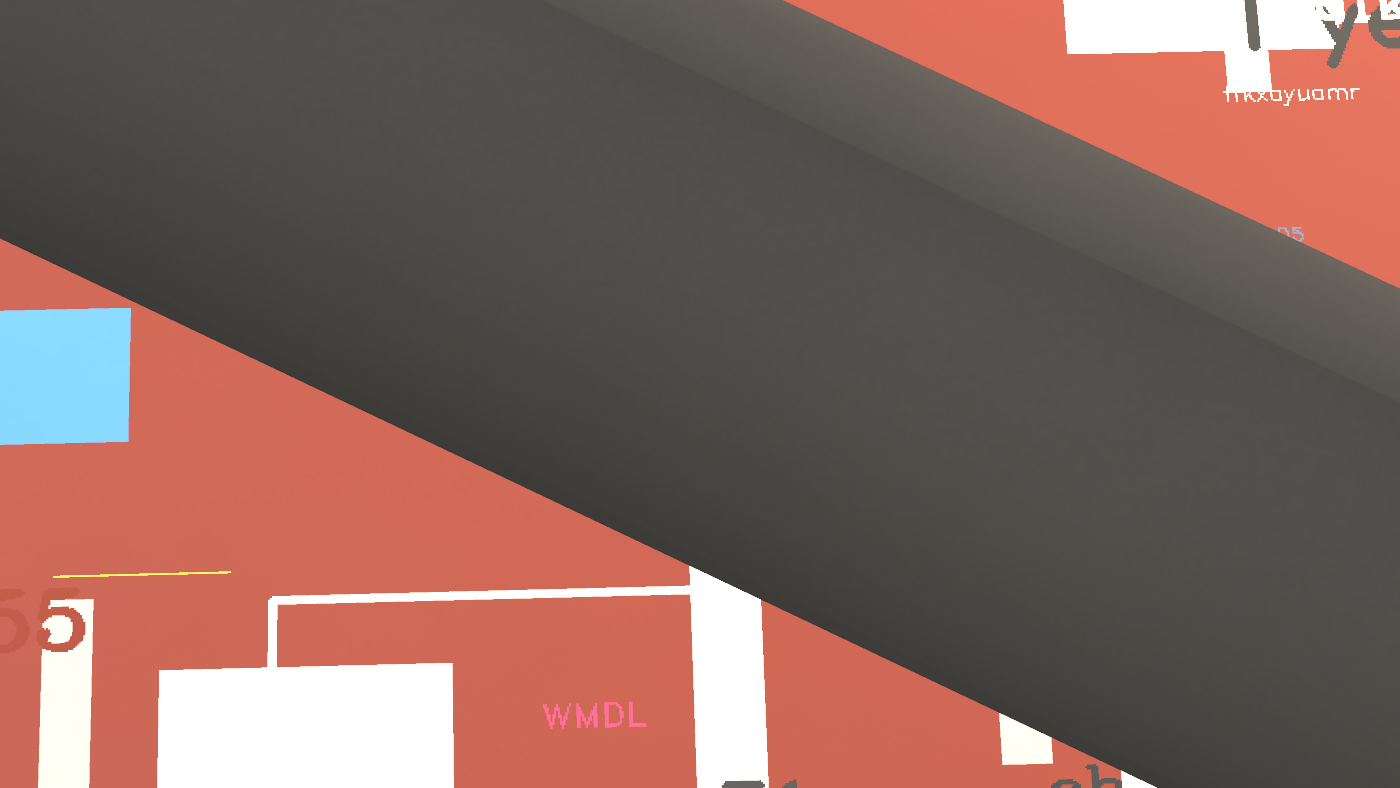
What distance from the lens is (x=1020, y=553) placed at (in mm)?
390

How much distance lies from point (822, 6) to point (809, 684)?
5.11 inches

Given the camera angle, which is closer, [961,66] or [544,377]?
[544,377]

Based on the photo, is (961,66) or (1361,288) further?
(961,66)

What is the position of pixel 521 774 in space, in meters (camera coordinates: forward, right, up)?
(0.751, -0.030, -0.063)

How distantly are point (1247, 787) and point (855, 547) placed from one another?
0.134 feet

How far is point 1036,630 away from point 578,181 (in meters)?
0.056

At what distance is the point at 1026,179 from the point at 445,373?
0.177 feet

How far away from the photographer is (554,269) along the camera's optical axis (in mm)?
390

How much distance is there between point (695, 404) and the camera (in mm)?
392

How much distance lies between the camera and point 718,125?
392 mm

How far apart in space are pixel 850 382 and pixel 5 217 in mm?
79

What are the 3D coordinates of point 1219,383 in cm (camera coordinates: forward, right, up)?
(38.9, 4.5, 0.1)

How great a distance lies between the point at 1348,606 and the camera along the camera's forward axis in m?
0.386

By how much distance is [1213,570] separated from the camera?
387 mm

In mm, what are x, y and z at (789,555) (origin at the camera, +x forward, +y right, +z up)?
(398, 8, -14)

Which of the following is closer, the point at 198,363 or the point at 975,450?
the point at 975,450

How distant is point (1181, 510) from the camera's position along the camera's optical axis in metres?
0.387

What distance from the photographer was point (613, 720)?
755 mm

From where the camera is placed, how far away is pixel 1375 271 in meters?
0.791
